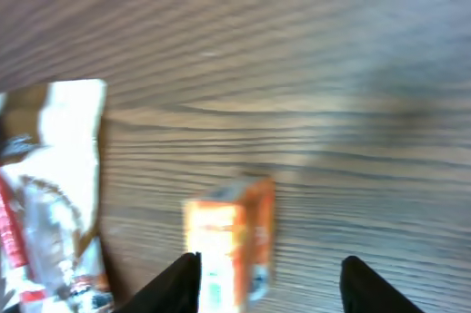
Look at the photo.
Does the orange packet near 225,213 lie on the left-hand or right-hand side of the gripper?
left
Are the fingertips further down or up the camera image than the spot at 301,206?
down
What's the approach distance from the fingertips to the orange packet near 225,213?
4.0 cm
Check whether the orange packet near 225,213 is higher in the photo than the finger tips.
yes
